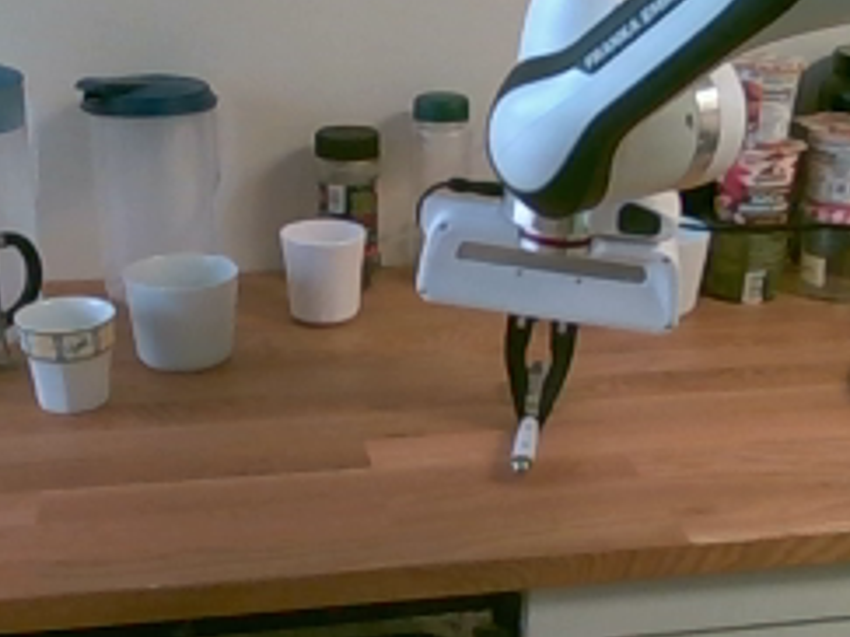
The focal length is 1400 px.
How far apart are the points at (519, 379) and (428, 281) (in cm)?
10.8
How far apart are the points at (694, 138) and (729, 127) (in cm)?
3.1
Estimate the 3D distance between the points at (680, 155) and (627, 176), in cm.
4.3
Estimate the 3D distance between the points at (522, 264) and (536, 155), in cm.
20.3
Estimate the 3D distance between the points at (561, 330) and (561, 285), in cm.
4.1
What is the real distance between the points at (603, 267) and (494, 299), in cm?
8.5
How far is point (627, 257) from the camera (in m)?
1.017
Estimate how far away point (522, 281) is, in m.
1.046
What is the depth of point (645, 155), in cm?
85.9
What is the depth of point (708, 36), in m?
0.748
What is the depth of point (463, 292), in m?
1.061
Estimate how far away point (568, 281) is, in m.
1.038
